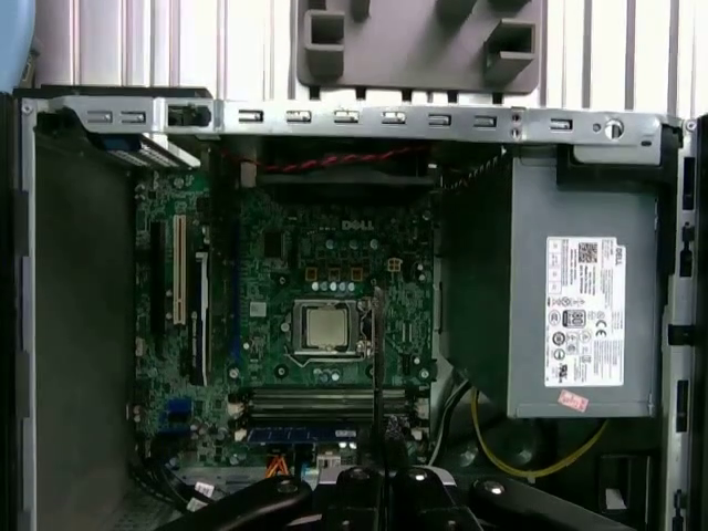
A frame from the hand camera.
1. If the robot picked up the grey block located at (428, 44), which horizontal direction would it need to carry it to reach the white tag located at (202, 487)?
left
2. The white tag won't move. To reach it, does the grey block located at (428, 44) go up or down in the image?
down
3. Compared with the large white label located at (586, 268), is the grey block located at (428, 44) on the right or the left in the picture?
left
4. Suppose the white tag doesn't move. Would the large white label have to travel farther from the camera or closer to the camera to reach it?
farther
